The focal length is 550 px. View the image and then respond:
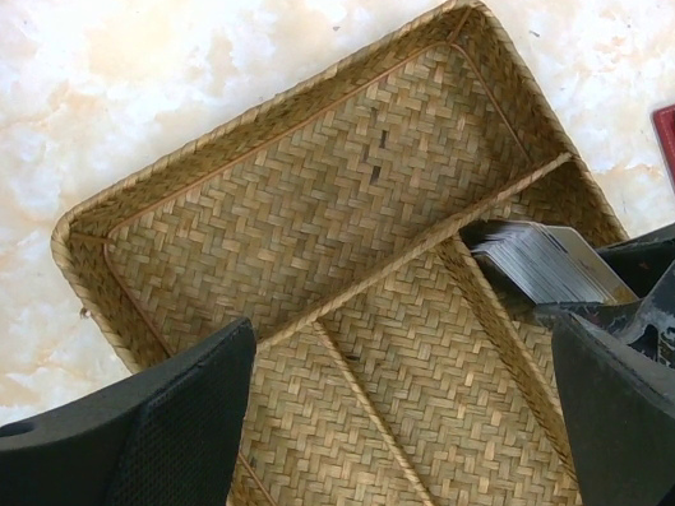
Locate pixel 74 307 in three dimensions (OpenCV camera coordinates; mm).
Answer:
(-149, 31, 335)

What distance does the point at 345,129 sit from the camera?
340mm

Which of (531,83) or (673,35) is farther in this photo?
(673,35)

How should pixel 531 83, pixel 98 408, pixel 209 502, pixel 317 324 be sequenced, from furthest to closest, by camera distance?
pixel 317 324 → pixel 531 83 → pixel 209 502 → pixel 98 408

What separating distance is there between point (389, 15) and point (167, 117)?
0.489ft

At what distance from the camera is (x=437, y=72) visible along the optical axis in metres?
0.34

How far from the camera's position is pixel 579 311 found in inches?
8.63

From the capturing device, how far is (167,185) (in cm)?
32.0

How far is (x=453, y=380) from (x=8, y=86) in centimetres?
31.2

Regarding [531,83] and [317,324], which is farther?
[317,324]

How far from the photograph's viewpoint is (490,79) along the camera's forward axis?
13.21 inches

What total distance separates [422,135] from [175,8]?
165mm

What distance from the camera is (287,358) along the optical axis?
13.28 inches

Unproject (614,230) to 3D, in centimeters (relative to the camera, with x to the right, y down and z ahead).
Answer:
(15.2, -1.3, 28.6)

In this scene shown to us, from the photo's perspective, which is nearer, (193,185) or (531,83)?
(531,83)

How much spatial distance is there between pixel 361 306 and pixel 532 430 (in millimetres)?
136

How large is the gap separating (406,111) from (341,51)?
2.13 inches

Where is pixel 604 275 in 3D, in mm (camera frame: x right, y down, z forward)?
(121, 10, 236)

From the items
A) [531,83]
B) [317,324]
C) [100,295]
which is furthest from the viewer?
[317,324]

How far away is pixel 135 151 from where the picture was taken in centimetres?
33.8

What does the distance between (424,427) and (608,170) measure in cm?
20.6

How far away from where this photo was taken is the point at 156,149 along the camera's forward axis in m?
0.34

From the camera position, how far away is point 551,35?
347mm
